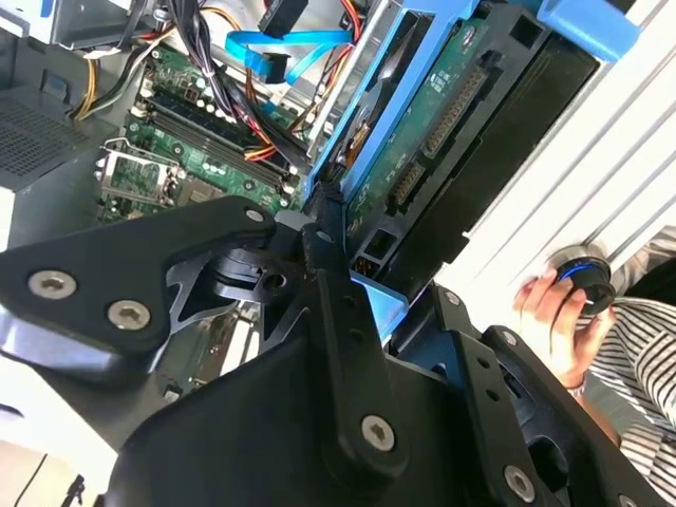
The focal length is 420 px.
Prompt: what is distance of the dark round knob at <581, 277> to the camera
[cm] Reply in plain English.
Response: That's 45 centimeters.

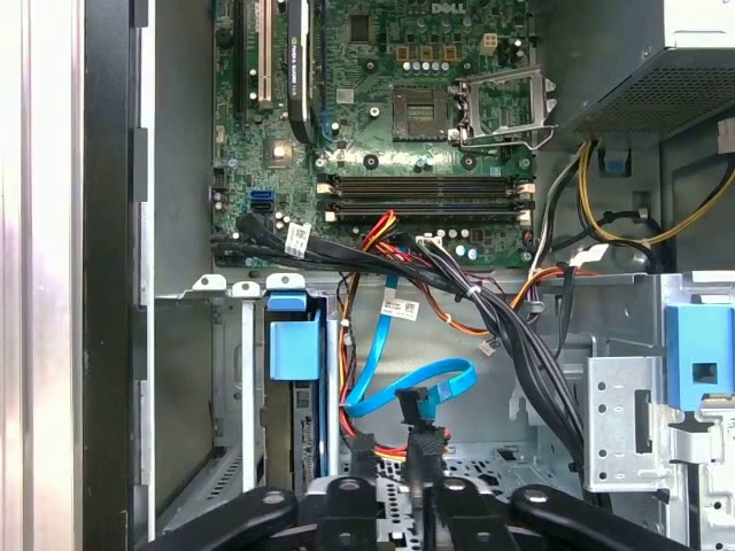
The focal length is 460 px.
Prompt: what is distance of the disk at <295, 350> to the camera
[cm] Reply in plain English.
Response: That's 21 centimeters.

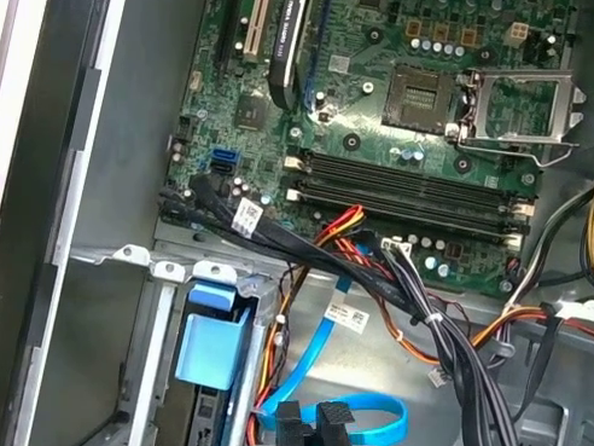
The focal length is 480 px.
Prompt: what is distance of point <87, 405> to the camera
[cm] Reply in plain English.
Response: That's 27 centimeters.

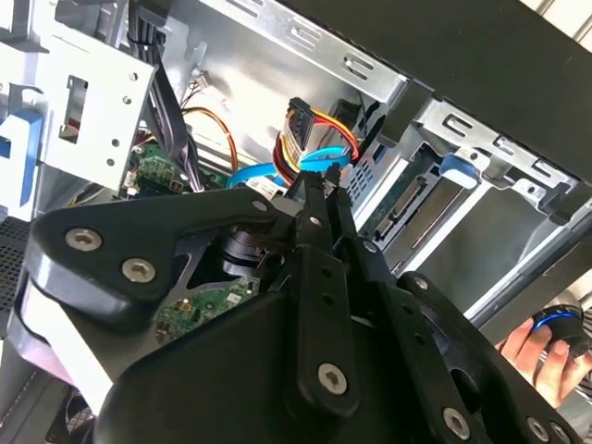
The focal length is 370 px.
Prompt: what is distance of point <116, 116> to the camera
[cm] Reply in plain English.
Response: That's 15 centimeters.

